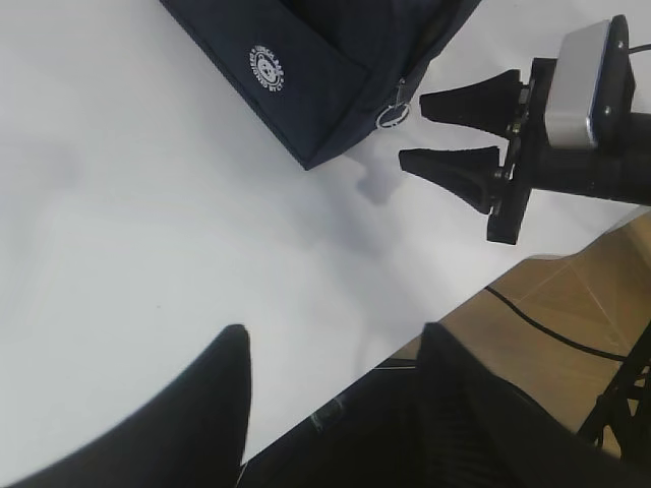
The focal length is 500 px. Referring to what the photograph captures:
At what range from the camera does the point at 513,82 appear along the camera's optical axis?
12.33 inches

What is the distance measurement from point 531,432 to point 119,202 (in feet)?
1.24

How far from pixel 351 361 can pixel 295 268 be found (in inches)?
3.40

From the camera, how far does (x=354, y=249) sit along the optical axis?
16.77 inches

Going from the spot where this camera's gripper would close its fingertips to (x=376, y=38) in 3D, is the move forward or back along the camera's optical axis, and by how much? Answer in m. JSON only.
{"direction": "forward", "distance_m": 0.174}

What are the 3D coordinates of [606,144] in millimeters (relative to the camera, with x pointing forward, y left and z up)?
(256, -143, 42)

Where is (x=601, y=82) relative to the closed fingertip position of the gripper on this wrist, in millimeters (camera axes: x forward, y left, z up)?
(123, -131, 102)

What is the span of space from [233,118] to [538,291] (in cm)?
115.3

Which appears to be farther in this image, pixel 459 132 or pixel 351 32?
pixel 459 132

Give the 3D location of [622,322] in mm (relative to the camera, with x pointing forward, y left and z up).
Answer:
(1383, -811, -261)

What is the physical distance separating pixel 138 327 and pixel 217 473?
30.7 centimetres

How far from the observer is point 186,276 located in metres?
0.39

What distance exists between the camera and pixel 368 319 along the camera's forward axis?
411 millimetres

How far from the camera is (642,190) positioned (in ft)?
0.86

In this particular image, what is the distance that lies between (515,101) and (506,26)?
281 millimetres

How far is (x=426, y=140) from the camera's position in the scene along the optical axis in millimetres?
473

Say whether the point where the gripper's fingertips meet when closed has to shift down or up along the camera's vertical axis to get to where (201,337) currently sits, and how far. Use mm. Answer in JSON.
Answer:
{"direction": "down", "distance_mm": 51}

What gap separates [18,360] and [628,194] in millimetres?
396

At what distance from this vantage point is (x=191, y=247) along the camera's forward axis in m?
0.40

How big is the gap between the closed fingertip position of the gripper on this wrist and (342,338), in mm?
287

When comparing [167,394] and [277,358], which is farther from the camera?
[277,358]

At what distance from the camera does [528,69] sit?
0.53 m

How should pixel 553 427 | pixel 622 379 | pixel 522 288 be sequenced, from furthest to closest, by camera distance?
1. pixel 522 288
2. pixel 622 379
3. pixel 553 427

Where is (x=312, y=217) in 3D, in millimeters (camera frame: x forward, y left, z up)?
(426, 11, 9)

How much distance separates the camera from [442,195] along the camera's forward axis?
1.509ft

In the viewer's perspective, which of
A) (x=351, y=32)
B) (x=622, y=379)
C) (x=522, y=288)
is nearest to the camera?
(x=351, y=32)

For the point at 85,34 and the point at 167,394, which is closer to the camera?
the point at 167,394
